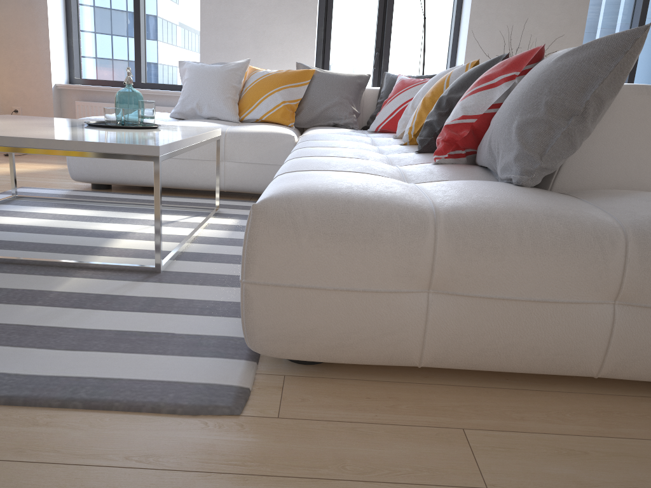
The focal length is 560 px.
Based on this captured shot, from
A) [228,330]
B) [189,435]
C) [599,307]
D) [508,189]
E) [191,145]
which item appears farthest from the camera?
[191,145]

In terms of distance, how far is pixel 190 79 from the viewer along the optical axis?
3.88 meters

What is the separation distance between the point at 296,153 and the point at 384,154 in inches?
19.4

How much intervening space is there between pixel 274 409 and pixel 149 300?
0.69m

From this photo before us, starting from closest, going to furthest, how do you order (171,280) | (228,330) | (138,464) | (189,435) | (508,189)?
(138,464)
(189,435)
(508,189)
(228,330)
(171,280)

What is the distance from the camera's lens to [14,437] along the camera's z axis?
3.36ft

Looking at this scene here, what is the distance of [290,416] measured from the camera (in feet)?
3.76

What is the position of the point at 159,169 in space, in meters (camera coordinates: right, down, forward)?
(-0.55, -0.24, 1.85)

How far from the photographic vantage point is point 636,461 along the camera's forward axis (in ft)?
3.51

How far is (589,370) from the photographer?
1291 millimetres

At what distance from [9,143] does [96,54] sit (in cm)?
398

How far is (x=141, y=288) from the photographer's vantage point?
1783mm

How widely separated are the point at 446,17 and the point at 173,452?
16.8ft

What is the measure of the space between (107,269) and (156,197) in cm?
31

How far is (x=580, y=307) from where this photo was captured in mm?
1234

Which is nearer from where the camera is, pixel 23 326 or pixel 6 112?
pixel 23 326

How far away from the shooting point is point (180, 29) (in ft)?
17.4

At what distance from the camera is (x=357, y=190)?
128 cm

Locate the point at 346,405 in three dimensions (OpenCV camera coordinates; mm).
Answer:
(45, 345, 1201)

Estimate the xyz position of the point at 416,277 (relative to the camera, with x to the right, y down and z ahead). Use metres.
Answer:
(0.20, 0.07, 1.22)

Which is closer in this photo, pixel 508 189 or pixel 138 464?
pixel 138 464

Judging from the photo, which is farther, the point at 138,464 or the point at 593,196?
the point at 593,196

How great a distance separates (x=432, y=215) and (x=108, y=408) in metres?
0.78
